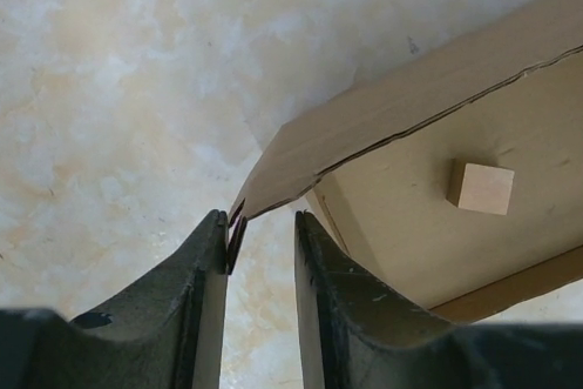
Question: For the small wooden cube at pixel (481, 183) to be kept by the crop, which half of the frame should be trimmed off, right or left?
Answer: Left

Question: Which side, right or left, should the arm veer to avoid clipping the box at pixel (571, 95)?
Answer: Left

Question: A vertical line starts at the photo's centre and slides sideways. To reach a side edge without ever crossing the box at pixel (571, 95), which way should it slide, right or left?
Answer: Left

